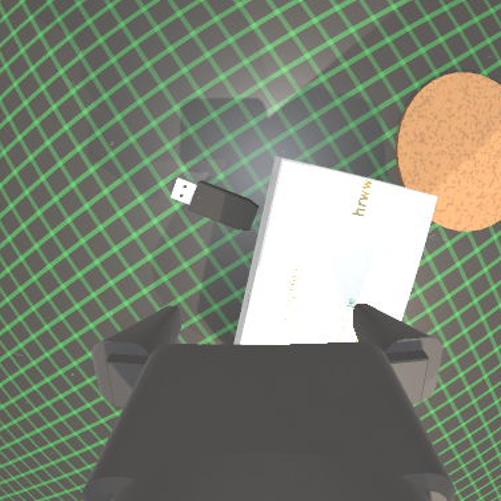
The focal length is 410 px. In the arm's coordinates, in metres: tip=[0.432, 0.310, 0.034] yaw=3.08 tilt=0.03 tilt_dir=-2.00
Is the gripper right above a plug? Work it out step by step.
Plug: pixel (216, 203)
Spot straight below the gripper: (266, 309)
Offset right in the image ≈ -0.025 m
Offset up in the image ≈ 0.038 m
Image right, in the arm's axes = (cos(yaw), sin(yaw)) = (cos(3.08), sin(3.08)) = (-0.998, 0.062)
Image up, in the arm's axes = (-sin(yaw), cos(yaw)) = (-0.062, -0.998)
Move = offset right × image right + offset up × image up = -0.025 × (-0.998, 0.062) + 0.038 × (-0.062, -0.998) = (0.023, -0.039) m
Target = tip + move = (0.432, 0.310) + (0.023, -0.039) = (0.455, 0.271) m
Distance to move = √(0.023² + (-0.039)²) = 0.045 m
Lined up (within 0.02 m)? 0.045 ≥ 0.02, so no
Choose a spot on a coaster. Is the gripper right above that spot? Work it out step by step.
Coaster: pixel (465, 149)
Spot straight below the gripper: (266, 309)
Offset right in the image ≈ 0.121 m
Offset up in the image ≈ 0.067 m
Image right, in the arm's axes = (cos(yaw), sin(yaw)) = (cos(3.08), sin(3.08)) = (-0.998, 0.062)
Image up, in the arm's axes = (-sin(yaw), cos(yaw)) = (-0.062, -0.998)
Move = offset right × image right + offset up × image up = 0.121 × (-0.998, 0.062) + 0.067 × (-0.062, -0.998) = (-0.125, -0.059) m
Target = tip + move = (0.432, 0.310) + (-0.125, -0.059) = (0.307, 0.251) m
Distance to move = √((-0.125)² + (-0.059)²) = 0.138 m
Lined up (within 0.02 m)? 0.138 ≥ 0.02, so no
